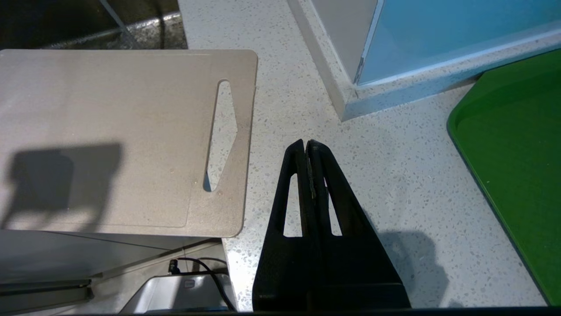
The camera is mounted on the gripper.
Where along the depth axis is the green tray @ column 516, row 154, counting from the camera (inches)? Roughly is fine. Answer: I'd estimate 14 in.
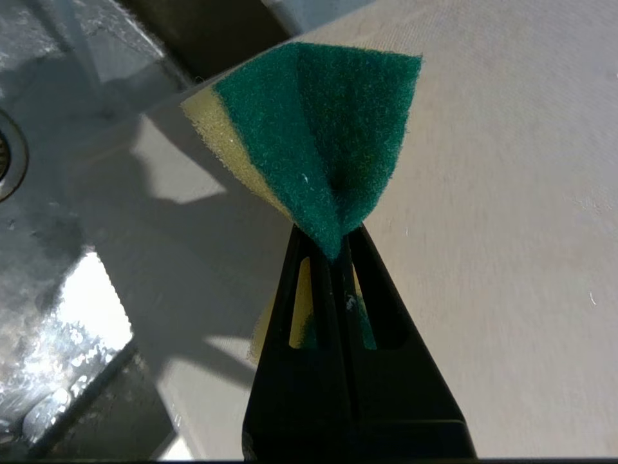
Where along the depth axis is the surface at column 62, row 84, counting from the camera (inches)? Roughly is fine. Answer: I'd estimate 17 in.
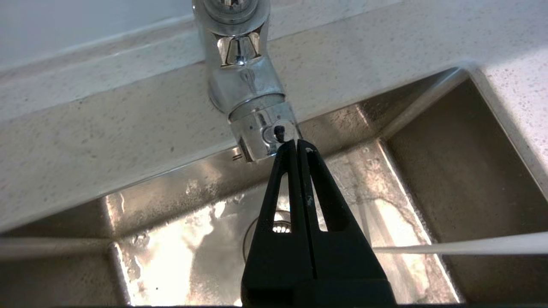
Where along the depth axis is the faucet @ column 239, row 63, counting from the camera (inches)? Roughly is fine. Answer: I'd estimate 7 in.
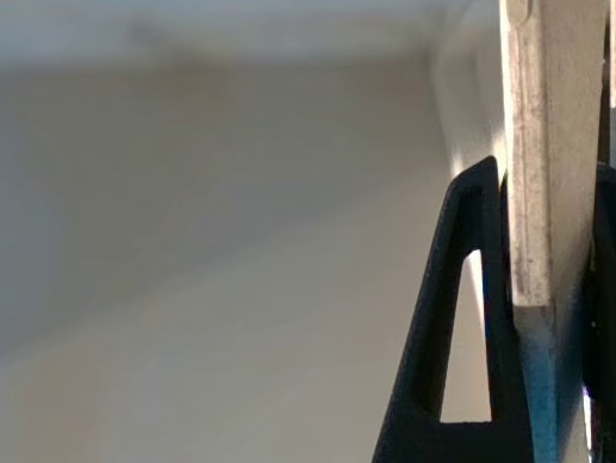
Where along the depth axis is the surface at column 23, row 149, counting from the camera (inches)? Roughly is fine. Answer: I'd estimate 30 in.
